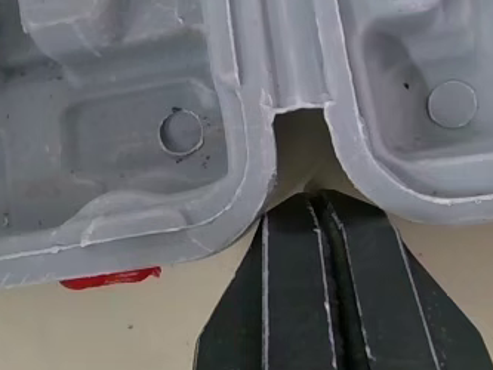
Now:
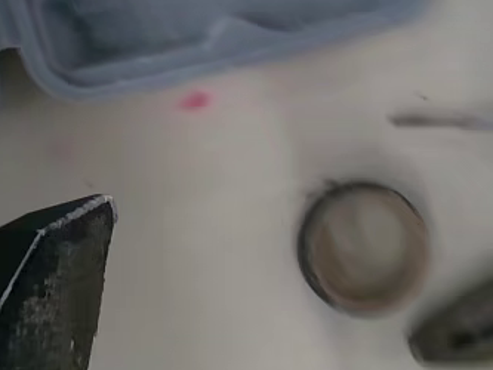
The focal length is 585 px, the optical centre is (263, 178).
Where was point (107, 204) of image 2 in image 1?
on the gripper
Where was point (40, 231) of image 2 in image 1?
on the gripper
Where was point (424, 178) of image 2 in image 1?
out of view
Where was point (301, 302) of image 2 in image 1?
out of view
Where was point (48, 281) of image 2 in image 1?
on the gripper
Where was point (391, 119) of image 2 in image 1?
out of view
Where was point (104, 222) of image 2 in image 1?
on the gripper
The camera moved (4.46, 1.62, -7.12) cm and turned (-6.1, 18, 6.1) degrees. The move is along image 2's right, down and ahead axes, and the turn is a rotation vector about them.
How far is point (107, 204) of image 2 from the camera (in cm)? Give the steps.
In image 1: it moves with the camera, so can't triangulate
Estimated depth ≈ 9.9 cm
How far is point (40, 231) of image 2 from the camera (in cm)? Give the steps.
In image 1: it moves with the camera, so can't triangulate
Estimated depth ≈ 7.2 cm
